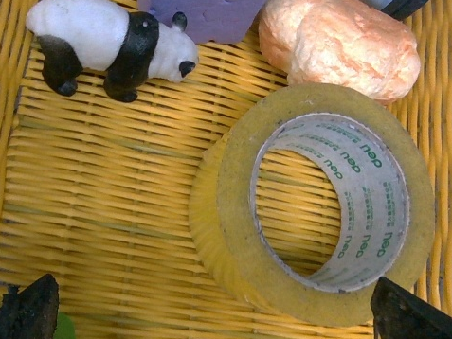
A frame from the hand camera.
Prompt: For alignment with the toy panda @ (x=111, y=44), would you move the gripper left or right?
[A] right
[B] left
Response: [B]

Prompt: Estimate the vertical offset, in the gripper frame, from the end-effector axis to the toy panda @ (x=111, y=44).
[A] down: 5.1 centimetres
[B] up: 5.1 centimetres
Response: [B]

Prompt: Give me the depth of the toy panda @ (x=111, y=44).
[A] 16.5 centimetres
[B] 10.4 centimetres
[C] 6.5 centimetres
Response: [A]

